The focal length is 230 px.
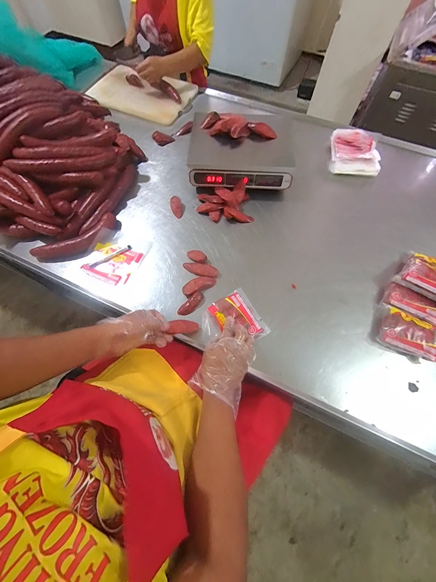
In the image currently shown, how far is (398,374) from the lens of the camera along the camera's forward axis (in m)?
0.579

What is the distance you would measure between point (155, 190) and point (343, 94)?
1.632 metres

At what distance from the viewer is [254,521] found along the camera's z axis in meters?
1.056

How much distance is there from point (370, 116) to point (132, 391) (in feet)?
6.403

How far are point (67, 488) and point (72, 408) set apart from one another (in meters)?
0.099

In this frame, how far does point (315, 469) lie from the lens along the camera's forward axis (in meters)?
1.159

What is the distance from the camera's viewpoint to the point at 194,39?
37.97 inches

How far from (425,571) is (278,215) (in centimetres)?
173.1

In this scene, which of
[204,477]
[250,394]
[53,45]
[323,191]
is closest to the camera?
[204,477]

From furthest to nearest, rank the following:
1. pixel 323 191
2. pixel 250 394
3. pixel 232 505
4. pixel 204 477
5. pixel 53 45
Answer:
pixel 53 45 > pixel 323 191 > pixel 250 394 > pixel 204 477 > pixel 232 505

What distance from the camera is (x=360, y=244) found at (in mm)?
738

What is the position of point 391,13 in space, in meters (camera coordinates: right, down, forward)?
(0.913, -1.459, 1.192)

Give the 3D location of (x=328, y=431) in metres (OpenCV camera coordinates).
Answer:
(0.578, 0.738, 1.190)

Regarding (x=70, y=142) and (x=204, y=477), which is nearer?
(x=204, y=477)

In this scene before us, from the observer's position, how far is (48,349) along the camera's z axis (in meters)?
0.410

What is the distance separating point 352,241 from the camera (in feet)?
2.447

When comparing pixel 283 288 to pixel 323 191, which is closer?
pixel 283 288

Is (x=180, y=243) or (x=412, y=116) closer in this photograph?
(x=180, y=243)

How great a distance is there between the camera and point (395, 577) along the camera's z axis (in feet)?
3.368

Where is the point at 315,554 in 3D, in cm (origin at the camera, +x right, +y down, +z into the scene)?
(45.8, 122.9, 106.0)

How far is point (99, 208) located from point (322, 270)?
74.0cm

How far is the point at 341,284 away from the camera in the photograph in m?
0.680

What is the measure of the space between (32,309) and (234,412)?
1.480 m
